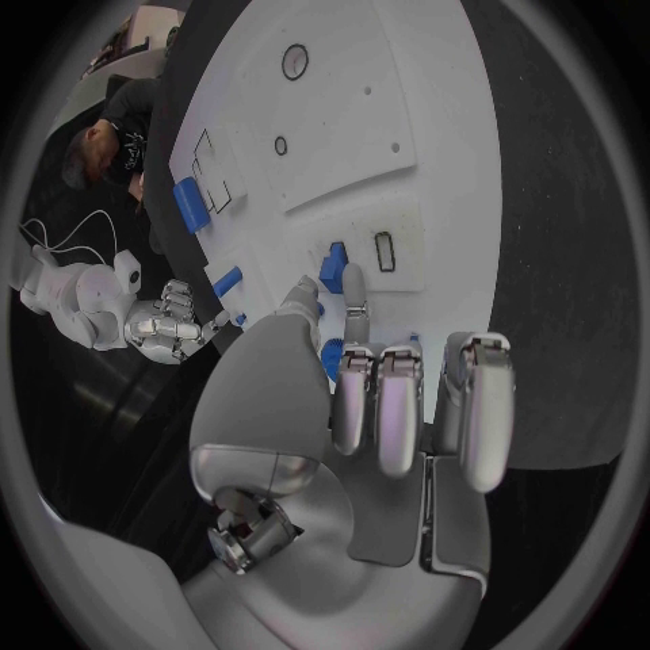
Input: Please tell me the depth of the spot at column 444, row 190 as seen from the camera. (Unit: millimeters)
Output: 85 mm
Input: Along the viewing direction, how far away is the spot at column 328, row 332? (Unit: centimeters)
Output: 20.6 cm
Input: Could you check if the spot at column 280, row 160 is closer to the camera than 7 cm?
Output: no
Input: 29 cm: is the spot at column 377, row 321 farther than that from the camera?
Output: no
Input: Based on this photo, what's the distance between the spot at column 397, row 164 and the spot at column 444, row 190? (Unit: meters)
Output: 0.031 m
